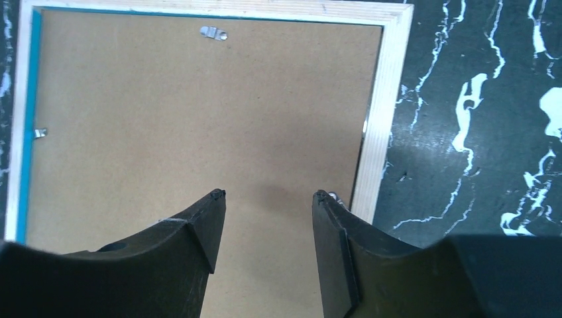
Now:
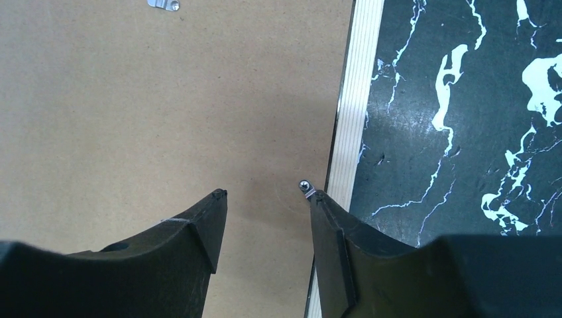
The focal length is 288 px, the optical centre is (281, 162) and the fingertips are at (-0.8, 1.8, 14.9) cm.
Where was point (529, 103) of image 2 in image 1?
[547, 128]
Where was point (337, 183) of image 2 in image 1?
[361, 196]
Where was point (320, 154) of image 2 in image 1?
[347, 169]
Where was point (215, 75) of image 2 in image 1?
[254, 95]
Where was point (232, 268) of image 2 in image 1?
[261, 271]
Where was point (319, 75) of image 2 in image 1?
[348, 98]
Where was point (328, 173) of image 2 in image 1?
[354, 187]
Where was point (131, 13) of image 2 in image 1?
[185, 41]
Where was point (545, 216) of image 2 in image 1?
out of view
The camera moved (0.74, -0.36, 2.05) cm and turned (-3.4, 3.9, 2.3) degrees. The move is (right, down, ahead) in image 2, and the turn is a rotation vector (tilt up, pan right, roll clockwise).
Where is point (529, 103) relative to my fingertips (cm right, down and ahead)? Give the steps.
Same point in image 1: (547, 128)
Lens distortion: small
With the camera's turn undone = (547, 128) rotated by (3.4, -3.9, -2.3) degrees = (513, 103)
Parallax in x = 513 - 529 = -16 px
Pixels from centre = 513 - 281 = 232 px
Depth = (focal length × move right - pixels from centre × move ahead) / parallax = (288 × 0.74 - 232 × 2.05) / (-16) = (213.12 - 475.6) / (-16) = -262.48 / (-16) = 16.4 cm
Right of the camera ≈ 14.3 cm
Down from the camera ≈ -3.4 cm
Offset = (right, down, depth) - fingertips = (14.3, -3.4, 16.4) - (-0.8, 1.8, 14.9) = (15.1, -5.2, 1.5) cm
Between the fingers? no
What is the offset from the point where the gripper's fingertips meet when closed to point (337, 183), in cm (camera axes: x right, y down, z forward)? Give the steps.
Same point in image 1: (361, 196)
Lens distortion: small
With the camera's turn undone = (361, 196) rotated by (3.4, -3.9, -2.3) degrees = (341, 176)
Parallax in y = 176 - 183 = -7 px, too small to triangulate
Depth by eye ≈ 18.9 cm
Right of the camera = (x - centre x) × depth / focal length = (337 - 281) × 18.9 / 288 = 3.7 cm
Down from the camera = (y - centre y) × depth / focal length = (183 - 162) × 18.9 / 288 = 1.4 cm
Offset = (right, down, depth) - fingertips = (3.7, 1.4, 18.9) - (-0.8, 1.8, 14.9) = (4.5, -0.4, 4.0) cm
Between the fingers? no
